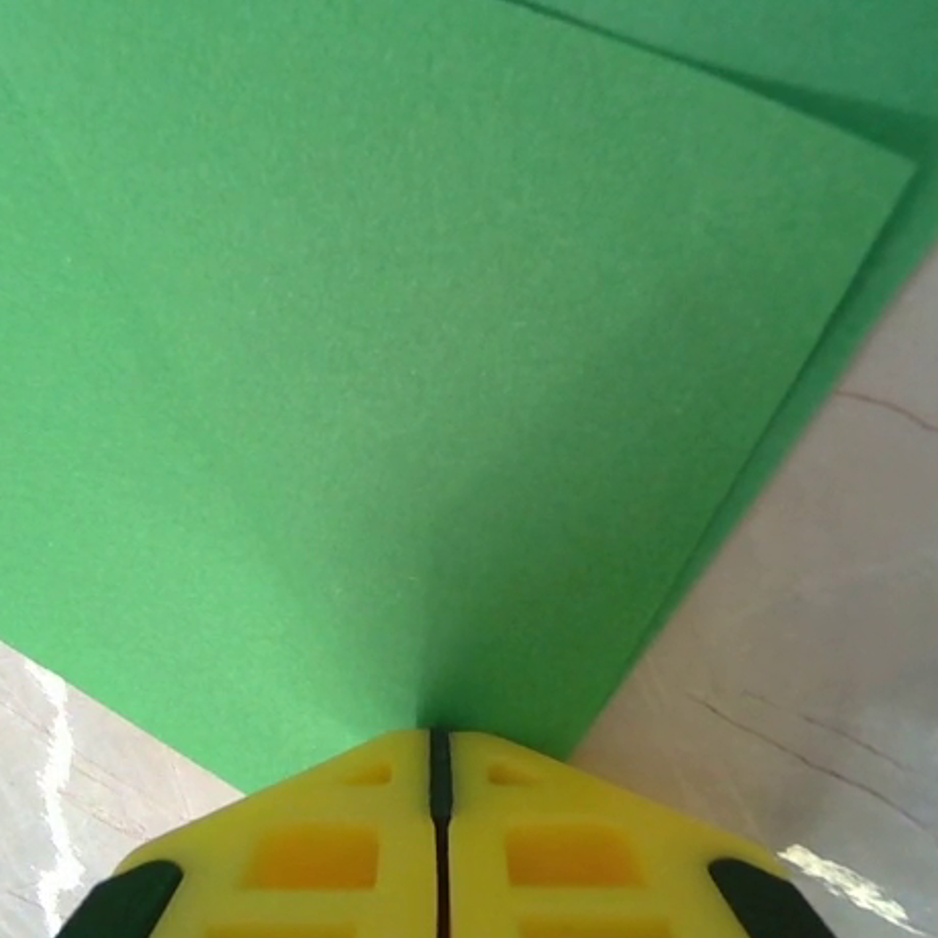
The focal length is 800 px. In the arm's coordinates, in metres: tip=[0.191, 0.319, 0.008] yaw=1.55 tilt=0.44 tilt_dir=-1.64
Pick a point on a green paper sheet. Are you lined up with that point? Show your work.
Green paper sheet: pixel (355, 331)
Where the gripper would land: (448, 766)
Offset right in the picture ≈ -0.008 m
Offset up in the picture ≈ 0.051 m
Picture right, in the arm's axes = (cos(yaw), sin(yaw)) = (cos(1.55), sin(1.55)) = (0.021, 1.000)
Picture up, in the arm's axes = (-sin(yaw), cos(yaw)) = (-1.000, 0.021)
Move = offset right · picture right + offset up · picture up = -0.008 · (0.021, 1.000) + 0.051 · (-1.000, 0.021) = (-0.051, -0.007) m
Target = tip + move = (0.191, 0.319) + (-0.051, -0.007) = (0.140, 0.312) m
Distance to move = √((-0.051)² + (-0.007)²) = 0.051 m
Lined up (within 0.02 m)? 0.051 ≥ 0.02, so no
